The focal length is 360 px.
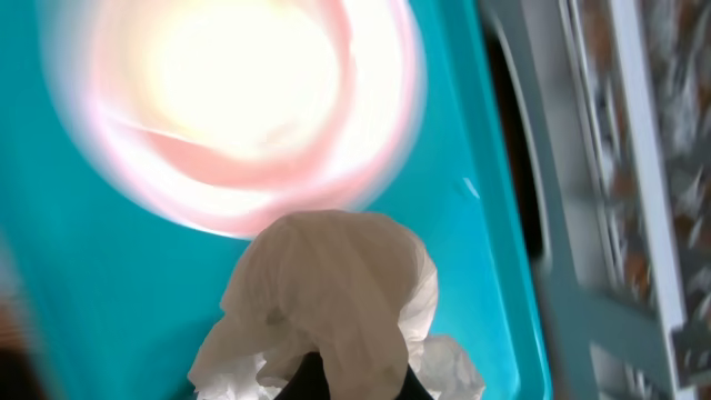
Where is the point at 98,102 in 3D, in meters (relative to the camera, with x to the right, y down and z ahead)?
(-0.145, -0.055, 0.201)

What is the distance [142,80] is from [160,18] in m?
0.04

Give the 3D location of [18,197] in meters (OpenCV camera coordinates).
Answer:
(-0.198, -0.002, 0.209)

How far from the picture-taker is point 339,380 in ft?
0.20

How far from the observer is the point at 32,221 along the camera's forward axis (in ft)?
0.69

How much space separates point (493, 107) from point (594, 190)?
7.2 cm

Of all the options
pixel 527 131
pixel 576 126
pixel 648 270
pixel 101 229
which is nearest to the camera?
pixel 648 270

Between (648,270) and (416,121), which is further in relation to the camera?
(416,121)

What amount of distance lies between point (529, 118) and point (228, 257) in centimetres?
19.0

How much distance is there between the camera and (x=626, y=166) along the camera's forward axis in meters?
0.14

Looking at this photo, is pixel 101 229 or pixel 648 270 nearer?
pixel 648 270

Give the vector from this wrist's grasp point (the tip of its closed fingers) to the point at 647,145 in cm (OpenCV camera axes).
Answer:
(10.6, -5.4, 3.4)

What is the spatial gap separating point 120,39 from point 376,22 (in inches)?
5.55

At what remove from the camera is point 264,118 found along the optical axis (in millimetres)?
208

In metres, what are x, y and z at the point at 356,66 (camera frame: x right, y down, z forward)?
(0.000, -0.077, 0.207)

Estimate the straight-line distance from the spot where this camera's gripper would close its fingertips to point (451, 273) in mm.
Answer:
155

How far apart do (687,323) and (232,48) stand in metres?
0.25

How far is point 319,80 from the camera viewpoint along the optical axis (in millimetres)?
206

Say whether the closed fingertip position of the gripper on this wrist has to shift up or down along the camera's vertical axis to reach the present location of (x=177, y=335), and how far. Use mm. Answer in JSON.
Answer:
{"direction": "down", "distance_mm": 52}

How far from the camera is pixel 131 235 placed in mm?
217

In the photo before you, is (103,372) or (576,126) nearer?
(576,126)

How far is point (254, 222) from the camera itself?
215 millimetres

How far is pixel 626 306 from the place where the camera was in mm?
161

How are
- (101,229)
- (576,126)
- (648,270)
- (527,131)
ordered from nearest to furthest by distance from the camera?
(648,270) < (576,126) < (527,131) < (101,229)

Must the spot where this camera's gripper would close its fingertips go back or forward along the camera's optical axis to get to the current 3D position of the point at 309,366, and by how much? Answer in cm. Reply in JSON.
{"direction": "back", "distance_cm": 3.1}

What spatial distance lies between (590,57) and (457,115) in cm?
8.1

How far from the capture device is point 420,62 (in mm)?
213
